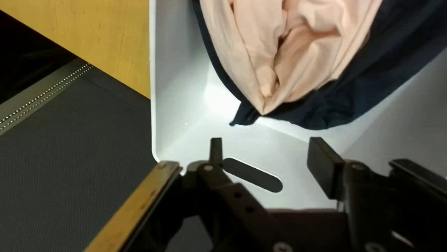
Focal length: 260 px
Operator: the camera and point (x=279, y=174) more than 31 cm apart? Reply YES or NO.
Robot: YES
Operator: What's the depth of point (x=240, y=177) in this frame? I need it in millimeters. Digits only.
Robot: 382
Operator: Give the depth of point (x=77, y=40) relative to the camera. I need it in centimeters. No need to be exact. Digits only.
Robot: 50
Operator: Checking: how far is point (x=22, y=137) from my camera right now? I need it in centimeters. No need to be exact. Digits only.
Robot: 45
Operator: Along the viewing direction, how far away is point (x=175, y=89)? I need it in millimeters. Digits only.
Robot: 342
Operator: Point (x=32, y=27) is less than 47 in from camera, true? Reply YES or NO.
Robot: YES
